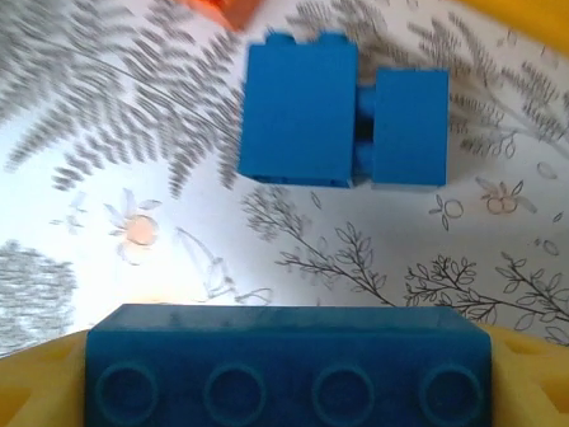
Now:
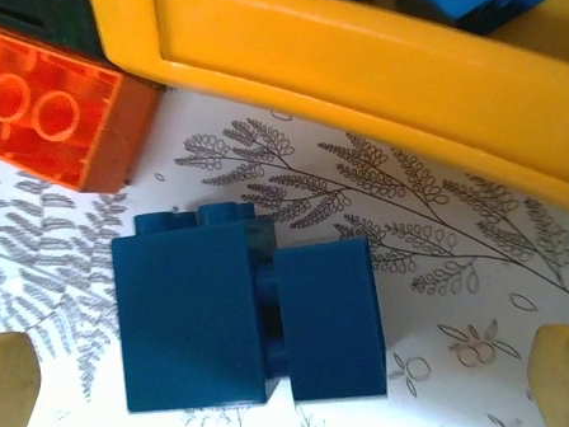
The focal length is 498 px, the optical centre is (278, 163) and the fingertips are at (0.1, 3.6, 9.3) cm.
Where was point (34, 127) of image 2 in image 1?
out of view
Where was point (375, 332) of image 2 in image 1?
[446, 138]
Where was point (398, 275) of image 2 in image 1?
[451, 135]
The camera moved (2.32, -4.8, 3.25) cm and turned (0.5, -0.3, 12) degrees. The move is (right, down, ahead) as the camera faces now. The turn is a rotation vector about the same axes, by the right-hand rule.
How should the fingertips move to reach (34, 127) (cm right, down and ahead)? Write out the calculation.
Same point in image 1: out of view, so can't triangulate
Depth ≈ 13.5 cm
Right of the camera = (x - centre x) × depth / focal length = (34 - 278) × 13.5 / 498 = -6.6 cm
Down from the camera = (y - centre y) × depth / focal length = (127 - 163) × 13.5 / 498 = -1.0 cm
Offset = (right, down, depth) - fingertips = (-6.6, -1.0, 13.5) - (0.1, 3.6, 9.3) = (-6.7, -4.6, 4.2) cm
Between the fingers? no
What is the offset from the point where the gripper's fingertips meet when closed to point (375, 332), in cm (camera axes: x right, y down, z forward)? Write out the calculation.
Same point in image 1: (446, 138)
Lens distortion: small
Without the rotation = (446, 138) rotated by (-0.5, 0.3, -12) degrees = (440, 108)
Shift in y = 108 - 332 = -224 px
Pixels from centre = 108 - 163 = -55 px
Depth = (focal length × move down - pixels from centre × move ahead) / shift = (498 × (-4.8) - (-55) × 3.25) / (-224) = (-2390.4 - (-178.75)) / (-224) = -2211.65 / (-224) = 9.9 cm
Right of the camera = (x - centre x) × depth / focal length = (375 - 278) × 9.9 / 498 = 1.9 cm
Down from the camera = (y - centre y) × depth / focal length = (332 - 163) × 9.9 / 498 = 3.4 cm
Offset = (right, down, depth) - fingertips = (1.9, 3.4, 9.9) - (0.1, 3.6, 9.3) = (1.8, -0.2, 0.6) cm
Between the fingers? maybe
